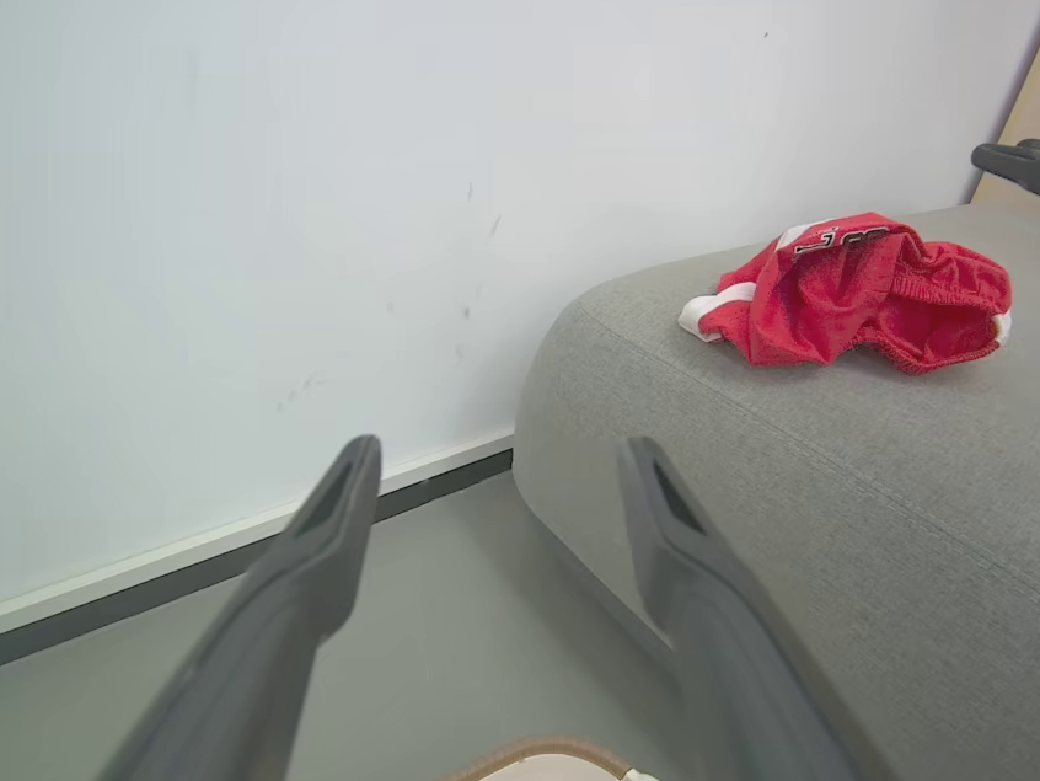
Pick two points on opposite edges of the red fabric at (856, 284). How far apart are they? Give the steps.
Actual span: about 8.7 cm
Edge pixels: (853, 345), (860, 214)
Span in pixels = sqrt((860 - 853)^2 + (345 - 214)^2) = 131 px
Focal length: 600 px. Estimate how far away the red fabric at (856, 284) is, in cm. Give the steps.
Depth = focal length * actual span / span in pixels = 600 * 8.7 / 131 = 39.8 cm
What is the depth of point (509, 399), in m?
0.750
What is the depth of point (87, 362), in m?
0.457
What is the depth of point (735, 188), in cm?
79.7
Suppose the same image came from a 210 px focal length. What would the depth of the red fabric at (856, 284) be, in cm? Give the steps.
Depth = focal length * actual span / span in pixels = 210 * 8.7 / 131 = 13.9 cm
